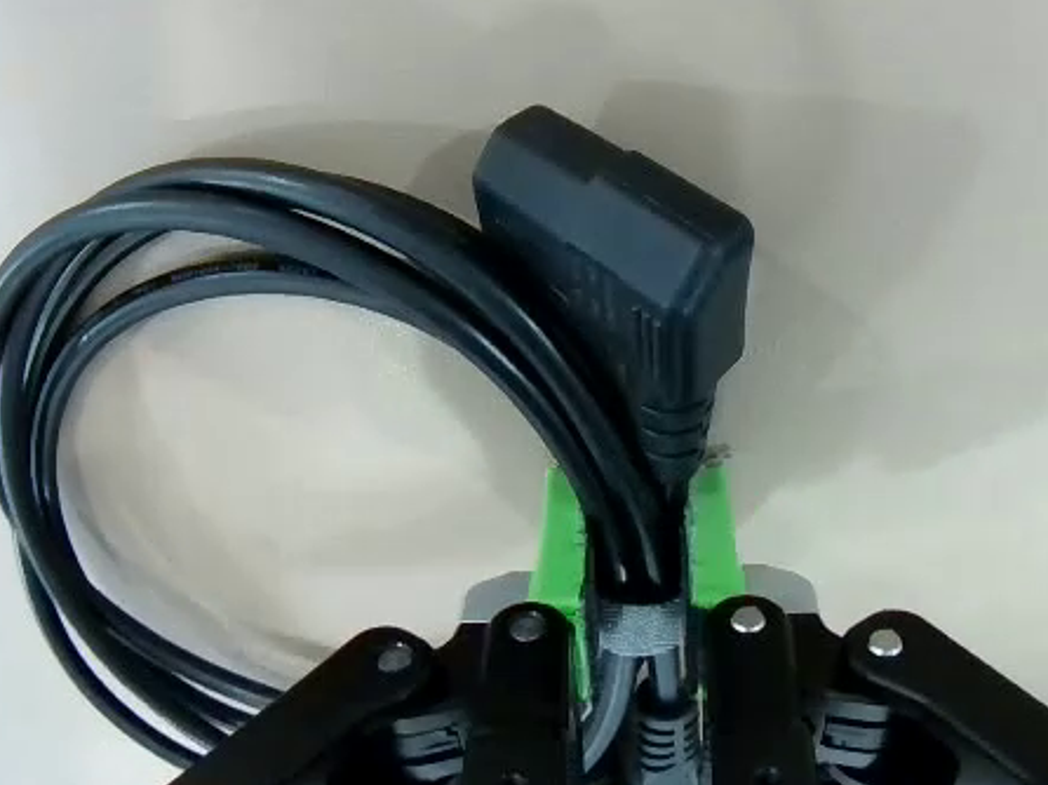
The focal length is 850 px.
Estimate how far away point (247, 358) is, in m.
0.145
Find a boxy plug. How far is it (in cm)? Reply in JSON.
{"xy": [619, 231], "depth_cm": 10.6}
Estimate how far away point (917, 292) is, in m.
0.138
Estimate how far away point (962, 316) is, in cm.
13.9
